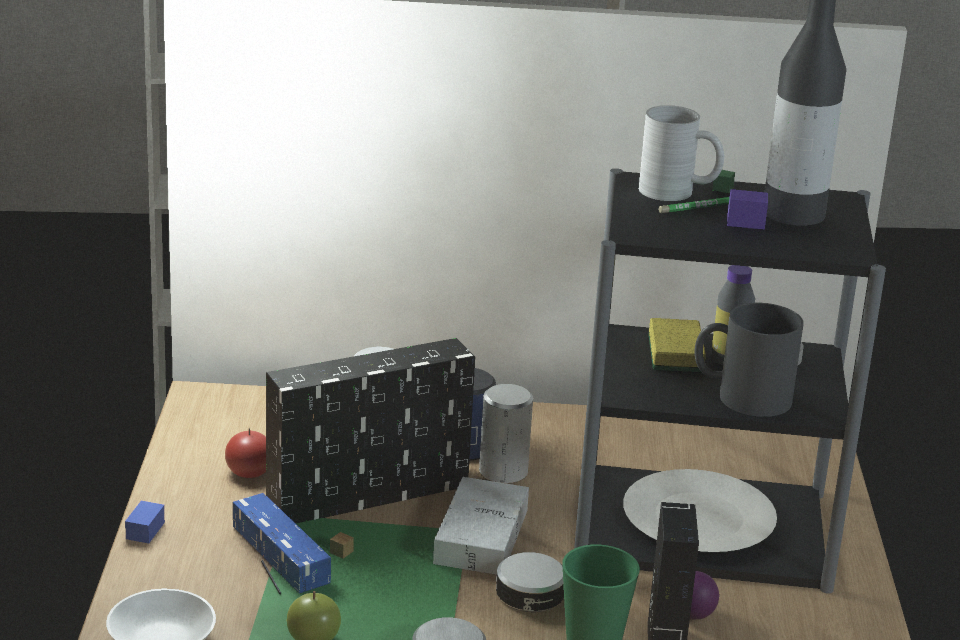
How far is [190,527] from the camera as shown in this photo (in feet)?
7.919

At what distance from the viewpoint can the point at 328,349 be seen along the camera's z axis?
2.791m

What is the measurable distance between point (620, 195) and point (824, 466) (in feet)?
1.643

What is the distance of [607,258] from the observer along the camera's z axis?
86.07 inches

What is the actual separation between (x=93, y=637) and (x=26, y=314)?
2856 mm

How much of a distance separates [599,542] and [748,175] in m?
0.585

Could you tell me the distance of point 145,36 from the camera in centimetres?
352.7

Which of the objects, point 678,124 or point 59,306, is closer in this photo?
point 678,124

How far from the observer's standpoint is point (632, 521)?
242.9cm

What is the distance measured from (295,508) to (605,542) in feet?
1.302

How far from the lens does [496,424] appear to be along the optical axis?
250.4 cm

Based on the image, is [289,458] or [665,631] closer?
[665,631]

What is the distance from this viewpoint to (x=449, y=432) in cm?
248.2

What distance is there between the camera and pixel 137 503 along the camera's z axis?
245.7 cm

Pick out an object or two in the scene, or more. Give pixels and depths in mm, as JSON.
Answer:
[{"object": "mug", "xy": [674, 153], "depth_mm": 2280}, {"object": "pencil", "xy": [694, 205], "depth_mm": 2285}]

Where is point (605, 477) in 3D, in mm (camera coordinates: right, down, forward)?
(169, 212, 2550)

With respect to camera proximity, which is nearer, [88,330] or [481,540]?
[481,540]

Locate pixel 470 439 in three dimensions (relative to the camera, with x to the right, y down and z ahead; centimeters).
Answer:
(-1.3, 15.8, 250.2)
